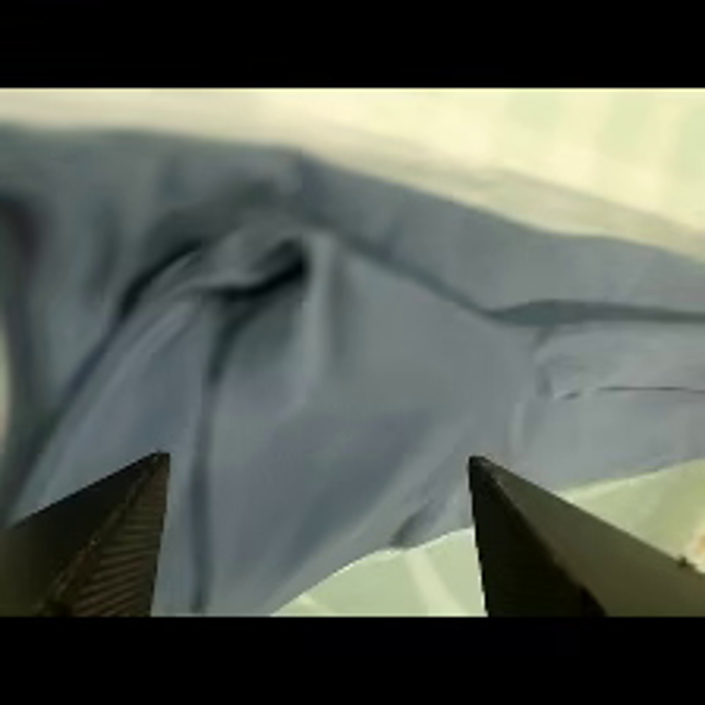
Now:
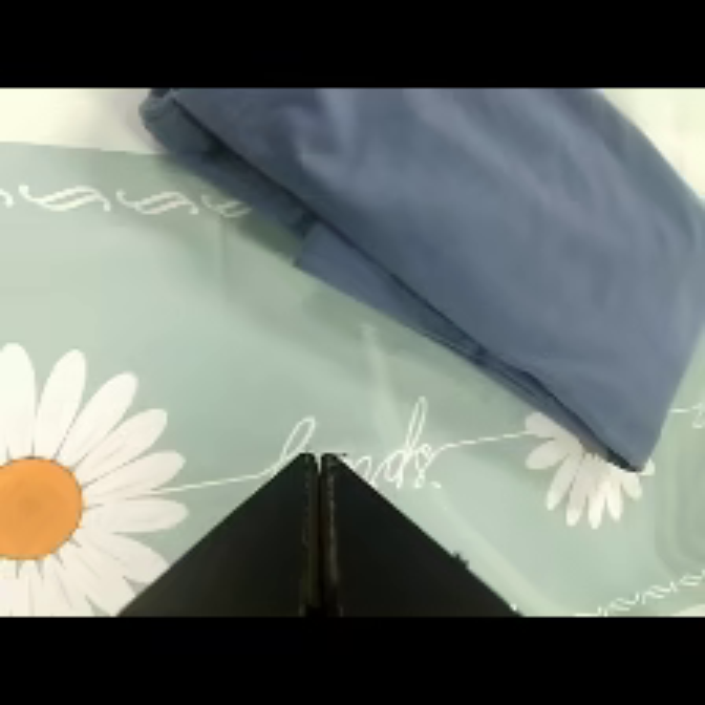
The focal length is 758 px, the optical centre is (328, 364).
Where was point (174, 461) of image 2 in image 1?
out of view
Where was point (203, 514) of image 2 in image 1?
out of view
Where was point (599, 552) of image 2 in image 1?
out of view
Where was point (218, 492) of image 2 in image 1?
out of view
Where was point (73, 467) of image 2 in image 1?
out of view
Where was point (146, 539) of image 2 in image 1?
out of view
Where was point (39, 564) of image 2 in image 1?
out of view
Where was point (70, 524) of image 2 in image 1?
out of view
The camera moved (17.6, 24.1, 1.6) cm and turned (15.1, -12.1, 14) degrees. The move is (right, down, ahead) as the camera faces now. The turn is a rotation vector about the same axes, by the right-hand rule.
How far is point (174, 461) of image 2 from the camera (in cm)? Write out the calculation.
Match in image 1: out of view, so can't triangulate
Depth by eye ≈ 30.6 cm
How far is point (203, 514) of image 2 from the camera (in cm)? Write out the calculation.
Match in image 1: out of view, so can't triangulate
Depth by eye ≈ 31.3 cm
